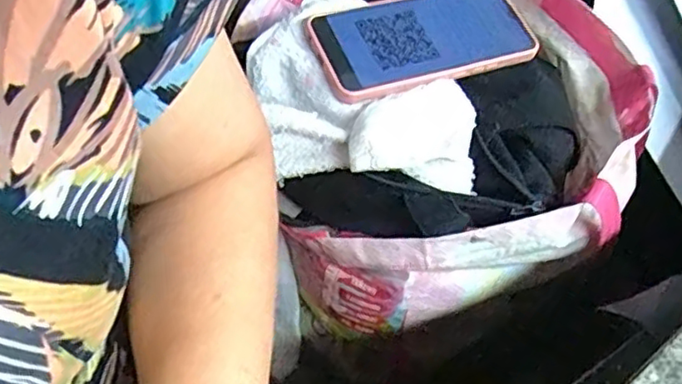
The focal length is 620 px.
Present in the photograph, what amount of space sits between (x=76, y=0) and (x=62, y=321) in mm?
124

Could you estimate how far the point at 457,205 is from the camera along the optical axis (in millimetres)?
392

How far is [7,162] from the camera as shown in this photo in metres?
0.22

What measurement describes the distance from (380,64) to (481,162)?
0.10m

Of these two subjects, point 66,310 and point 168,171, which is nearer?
point 66,310

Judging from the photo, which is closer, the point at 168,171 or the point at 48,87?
the point at 48,87

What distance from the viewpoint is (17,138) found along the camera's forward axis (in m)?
0.21

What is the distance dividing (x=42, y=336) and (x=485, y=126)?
29.2 centimetres

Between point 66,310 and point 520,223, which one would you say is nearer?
point 66,310

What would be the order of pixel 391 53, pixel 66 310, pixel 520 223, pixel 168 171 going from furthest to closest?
pixel 391 53, pixel 520 223, pixel 168 171, pixel 66 310

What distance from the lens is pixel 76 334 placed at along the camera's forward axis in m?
0.26

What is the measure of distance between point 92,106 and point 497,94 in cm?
29.6

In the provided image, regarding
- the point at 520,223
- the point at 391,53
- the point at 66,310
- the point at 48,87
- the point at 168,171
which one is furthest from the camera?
the point at 391,53

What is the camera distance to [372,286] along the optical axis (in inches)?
16.96

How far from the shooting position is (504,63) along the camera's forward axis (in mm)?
459

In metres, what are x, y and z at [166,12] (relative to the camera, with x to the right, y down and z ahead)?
(-0.066, -0.069, 0.243)

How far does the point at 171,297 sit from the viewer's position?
293mm

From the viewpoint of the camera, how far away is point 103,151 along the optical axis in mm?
231

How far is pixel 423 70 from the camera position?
442mm

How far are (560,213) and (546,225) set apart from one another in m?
0.01

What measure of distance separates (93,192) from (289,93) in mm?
235

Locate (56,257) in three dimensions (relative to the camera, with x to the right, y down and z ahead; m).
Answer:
(-0.106, 0.025, 0.238)

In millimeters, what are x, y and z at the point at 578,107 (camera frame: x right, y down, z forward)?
(189, -68, 491)
